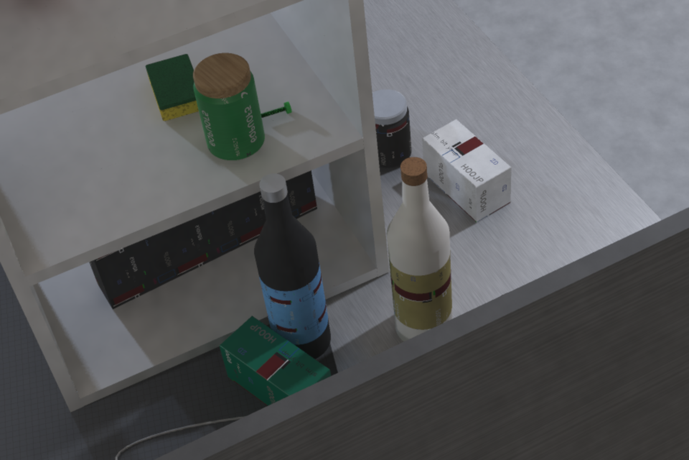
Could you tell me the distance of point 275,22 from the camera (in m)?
1.64

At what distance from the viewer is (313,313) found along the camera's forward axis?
153.6cm

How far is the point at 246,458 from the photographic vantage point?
1.02 metres

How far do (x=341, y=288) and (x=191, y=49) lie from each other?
1.234ft

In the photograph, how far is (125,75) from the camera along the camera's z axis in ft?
5.25

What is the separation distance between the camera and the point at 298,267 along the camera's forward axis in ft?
4.79

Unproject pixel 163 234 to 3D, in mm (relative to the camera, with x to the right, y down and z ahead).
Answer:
(-239, 6, 1621)

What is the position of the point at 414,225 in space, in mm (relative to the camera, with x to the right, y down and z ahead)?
(82, -5, 1444)

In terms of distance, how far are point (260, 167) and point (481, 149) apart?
0.39 metres

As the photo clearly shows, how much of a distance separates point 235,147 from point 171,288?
305 mm

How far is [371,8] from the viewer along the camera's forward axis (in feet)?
6.79

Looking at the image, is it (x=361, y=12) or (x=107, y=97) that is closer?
(x=361, y=12)

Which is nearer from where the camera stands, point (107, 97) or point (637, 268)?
point (637, 268)

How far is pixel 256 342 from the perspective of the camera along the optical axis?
1.54 m

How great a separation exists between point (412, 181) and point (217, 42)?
15.30 inches

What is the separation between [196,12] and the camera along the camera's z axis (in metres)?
1.27

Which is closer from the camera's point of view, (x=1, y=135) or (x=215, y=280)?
(x=1, y=135)

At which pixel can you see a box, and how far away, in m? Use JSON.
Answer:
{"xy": [467, 170], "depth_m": 1.700}

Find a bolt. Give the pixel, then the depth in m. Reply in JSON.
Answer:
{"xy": [277, 111], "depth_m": 1.517}
